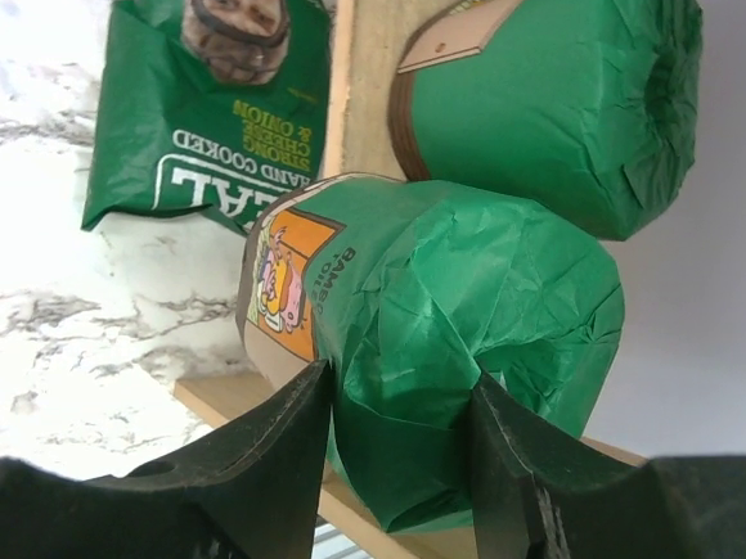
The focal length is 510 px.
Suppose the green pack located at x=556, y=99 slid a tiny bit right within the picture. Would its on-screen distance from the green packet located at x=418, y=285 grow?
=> yes
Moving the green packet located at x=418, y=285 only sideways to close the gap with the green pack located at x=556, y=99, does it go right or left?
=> right
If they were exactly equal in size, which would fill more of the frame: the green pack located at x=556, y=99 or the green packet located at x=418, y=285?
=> the green packet
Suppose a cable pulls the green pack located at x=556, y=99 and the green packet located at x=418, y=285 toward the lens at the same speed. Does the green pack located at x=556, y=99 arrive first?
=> no
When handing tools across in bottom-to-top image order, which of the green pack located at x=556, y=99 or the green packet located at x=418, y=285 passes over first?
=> the green packet
